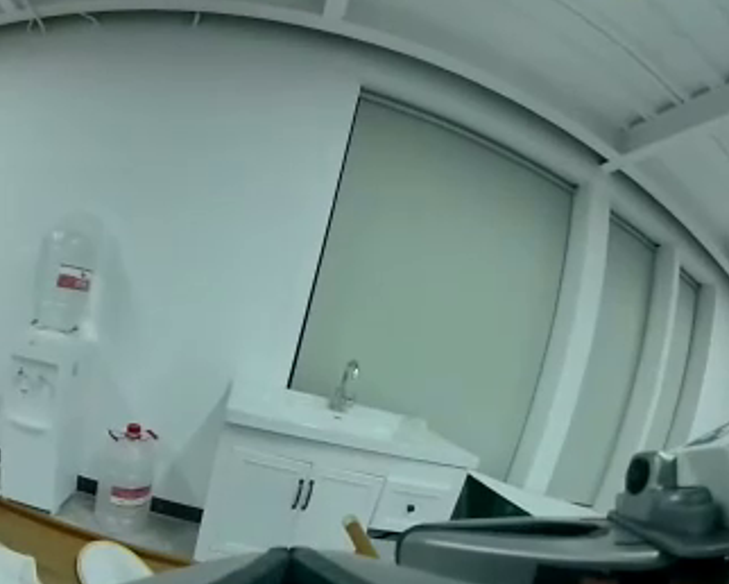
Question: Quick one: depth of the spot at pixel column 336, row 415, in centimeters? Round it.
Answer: Looks like 144 cm.

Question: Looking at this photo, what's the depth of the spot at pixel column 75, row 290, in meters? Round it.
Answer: It's roughly 1.16 m from the lens.

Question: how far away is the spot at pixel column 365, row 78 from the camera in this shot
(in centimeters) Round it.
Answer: 185 cm from the camera.

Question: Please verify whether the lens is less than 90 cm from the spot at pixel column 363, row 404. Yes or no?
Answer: no

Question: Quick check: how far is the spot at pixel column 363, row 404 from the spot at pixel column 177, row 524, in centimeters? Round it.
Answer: About 116 cm.

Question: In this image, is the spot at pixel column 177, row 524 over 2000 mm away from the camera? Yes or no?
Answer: no

